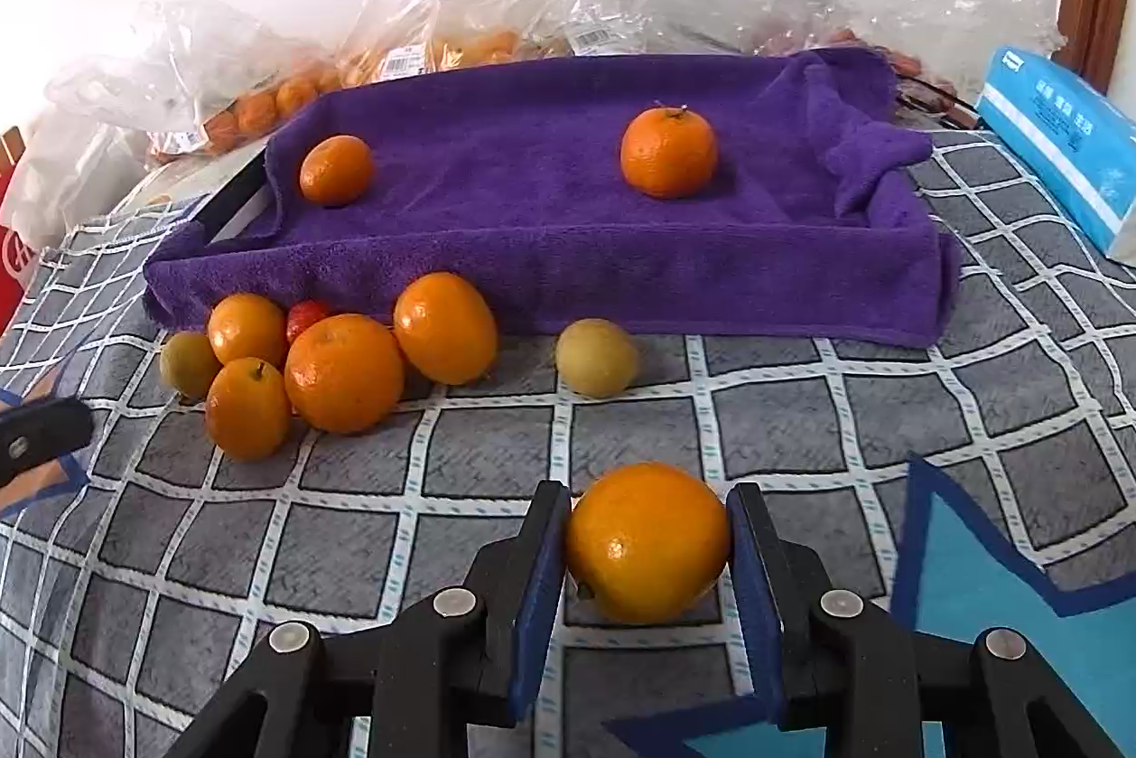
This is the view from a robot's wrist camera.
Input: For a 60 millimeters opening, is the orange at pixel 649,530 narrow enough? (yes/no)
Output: Yes.
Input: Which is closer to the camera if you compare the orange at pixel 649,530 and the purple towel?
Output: The orange.
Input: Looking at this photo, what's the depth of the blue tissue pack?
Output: ~194 millimeters.
